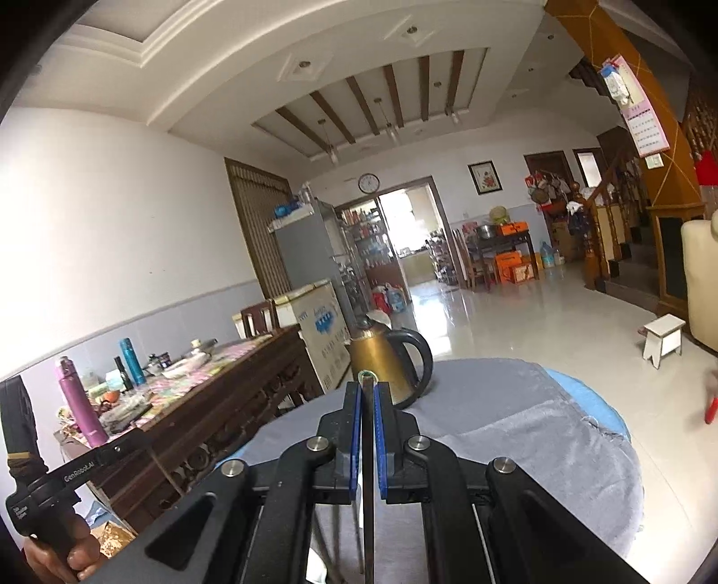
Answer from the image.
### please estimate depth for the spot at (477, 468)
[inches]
The depth is 2.7 inches.

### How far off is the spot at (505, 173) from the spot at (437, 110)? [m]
Looks like 1.705 meters.

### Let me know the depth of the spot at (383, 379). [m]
Around 0.621 meters.

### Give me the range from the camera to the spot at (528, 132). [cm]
351.1 centimeters or so.

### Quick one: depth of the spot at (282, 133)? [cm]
Estimated at 269.0 centimeters.

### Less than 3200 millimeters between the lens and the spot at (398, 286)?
No.

